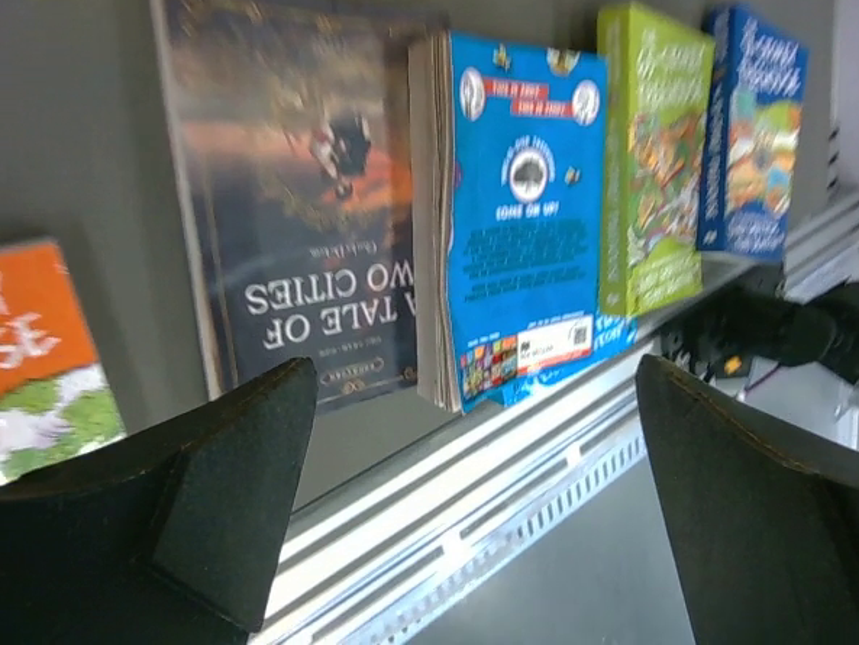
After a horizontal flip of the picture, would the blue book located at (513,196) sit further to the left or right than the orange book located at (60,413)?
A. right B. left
B. left
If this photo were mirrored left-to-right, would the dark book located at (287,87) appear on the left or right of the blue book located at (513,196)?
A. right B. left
A. right
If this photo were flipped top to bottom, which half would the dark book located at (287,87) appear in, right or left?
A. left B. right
A. left
